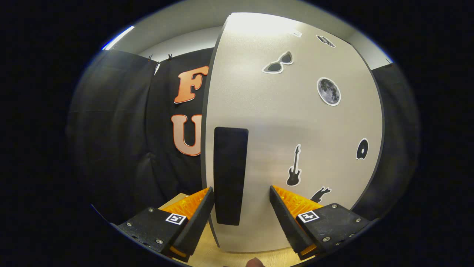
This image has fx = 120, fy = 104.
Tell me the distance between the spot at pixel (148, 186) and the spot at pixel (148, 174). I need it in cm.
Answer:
11.1 centimeters
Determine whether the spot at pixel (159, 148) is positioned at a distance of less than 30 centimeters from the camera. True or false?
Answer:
false
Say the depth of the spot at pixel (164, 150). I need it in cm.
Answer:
70.9 centimeters
